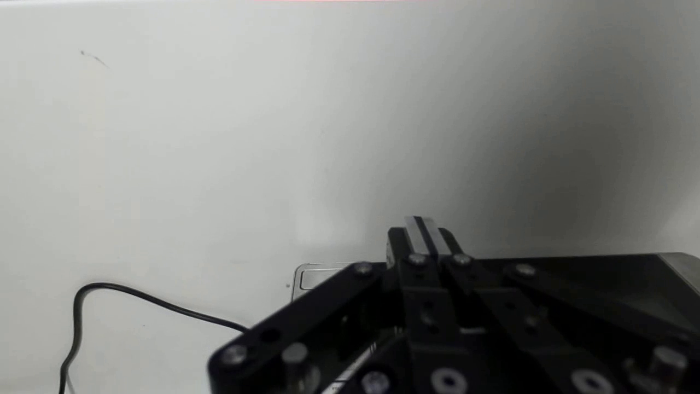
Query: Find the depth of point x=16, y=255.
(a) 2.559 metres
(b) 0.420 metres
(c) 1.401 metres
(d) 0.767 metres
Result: b
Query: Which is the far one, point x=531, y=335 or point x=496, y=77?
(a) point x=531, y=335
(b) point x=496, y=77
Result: b
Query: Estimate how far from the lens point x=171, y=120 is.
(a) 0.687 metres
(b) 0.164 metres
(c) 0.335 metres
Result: c
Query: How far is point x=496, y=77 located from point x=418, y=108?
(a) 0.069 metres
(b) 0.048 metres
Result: a
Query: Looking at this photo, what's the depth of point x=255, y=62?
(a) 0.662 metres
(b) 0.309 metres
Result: b
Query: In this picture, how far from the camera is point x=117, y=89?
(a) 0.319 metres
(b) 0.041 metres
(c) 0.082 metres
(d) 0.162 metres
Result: a
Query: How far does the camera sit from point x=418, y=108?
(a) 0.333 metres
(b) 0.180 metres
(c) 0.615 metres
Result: a
